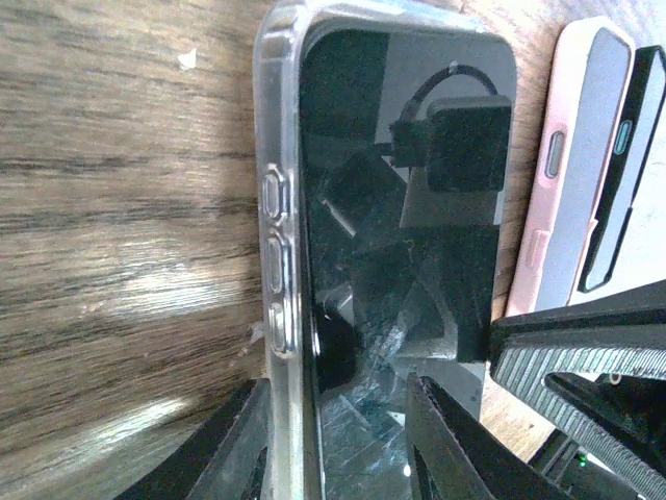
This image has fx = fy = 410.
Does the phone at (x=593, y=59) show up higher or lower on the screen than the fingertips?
higher
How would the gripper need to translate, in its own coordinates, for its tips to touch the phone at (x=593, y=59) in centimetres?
right by 10.4 centimetres; up by 7.4 centimetres; forward by 11.0 centimetres
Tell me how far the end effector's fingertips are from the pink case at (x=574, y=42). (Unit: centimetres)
16.3 centimetres
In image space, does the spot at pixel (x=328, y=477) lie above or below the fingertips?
below
